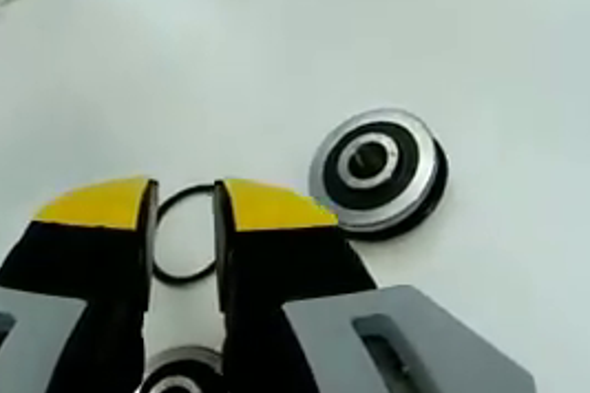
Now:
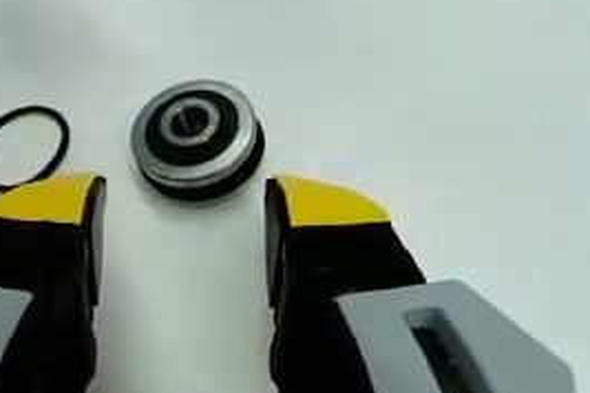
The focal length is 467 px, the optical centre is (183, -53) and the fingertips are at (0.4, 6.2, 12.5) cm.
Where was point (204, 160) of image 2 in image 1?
[390, 198]
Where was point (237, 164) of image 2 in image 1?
[424, 194]
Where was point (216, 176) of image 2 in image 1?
[405, 212]
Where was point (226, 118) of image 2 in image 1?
[405, 147]
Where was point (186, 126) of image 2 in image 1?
[365, 166]
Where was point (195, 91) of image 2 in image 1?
[365, 125]
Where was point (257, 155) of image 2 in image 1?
[442, 180]
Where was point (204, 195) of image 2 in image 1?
[392, 233]
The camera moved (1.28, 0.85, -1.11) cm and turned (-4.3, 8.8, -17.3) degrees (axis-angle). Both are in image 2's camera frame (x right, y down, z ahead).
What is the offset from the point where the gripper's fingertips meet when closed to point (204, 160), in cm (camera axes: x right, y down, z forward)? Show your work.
In image 1: (390, 198)
Lens distortion: too large to triangulate
Estimated depth ≈ 13.2 cm
Right of the camera ≈ 0.6 cm
Down from the camera ≈ 6.5 cm
Offset = (right, down, depth) − fingertips = (0.6, 6.5, 13.2) − (0.4, 6.2, 12.5) = (0.2, 0.3, 0.7) cm
Between the fingers? maybe
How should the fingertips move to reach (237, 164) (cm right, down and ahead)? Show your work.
In image 1: (424, 194)
Lens distortion: too large to triangulate
Estimated depth ≈ 13.2 cm
Right of the camera ≈ 1.7 cm
Down from the camera ≈ 6.7 cm
Offset = (right, down, depth) − fingertips = (1.7, 6.7, 13.2) − (0.4, 6.2, 12.5) = (1.3, 0.5, 0.7) cm
Between the fingers? maybe
